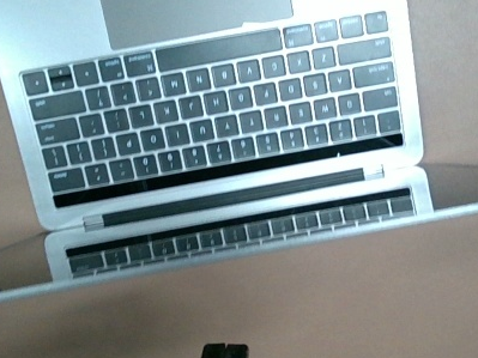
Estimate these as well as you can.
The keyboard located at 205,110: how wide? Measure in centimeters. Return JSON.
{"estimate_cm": 9.9}

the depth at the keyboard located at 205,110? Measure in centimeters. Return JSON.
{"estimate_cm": 34.7}

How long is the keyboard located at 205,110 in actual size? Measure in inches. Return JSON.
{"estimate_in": 10.7}

